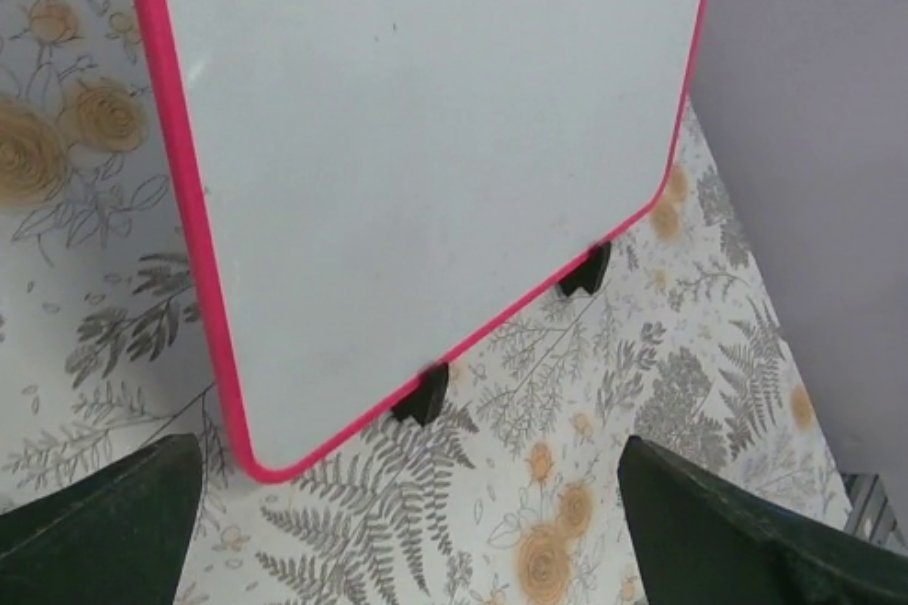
depth from camera for the whiteboard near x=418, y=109
(Unit: cm) 25.0 centimeters.
Is the robot's tool lined up with the whiteboard, allowing 2 centimeters of error? True or false? True.
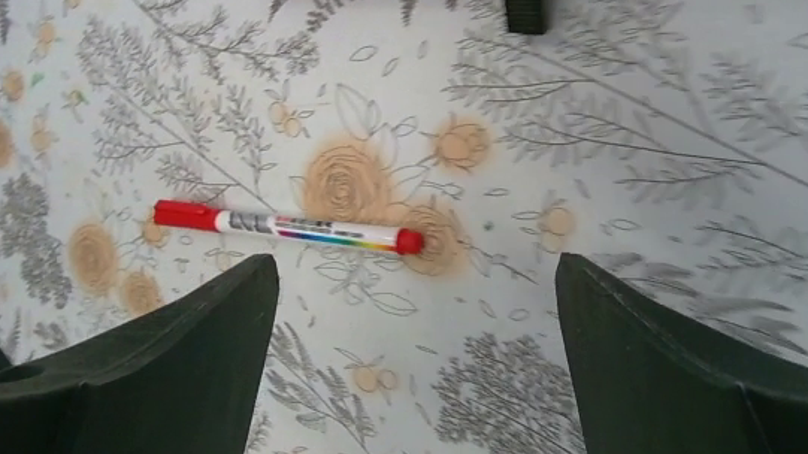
depth from camera for the marker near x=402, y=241
(Unit: cm) 22.2 centimeters.
Is the robot's tool lined up with the marker, allowing 3 centimeters of error? True or false? False.
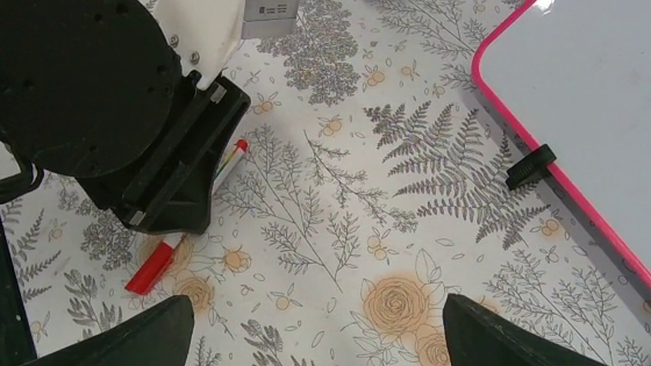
depth from camera for the whiteboard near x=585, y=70
(Unit: cm) 29.7 centimeters.
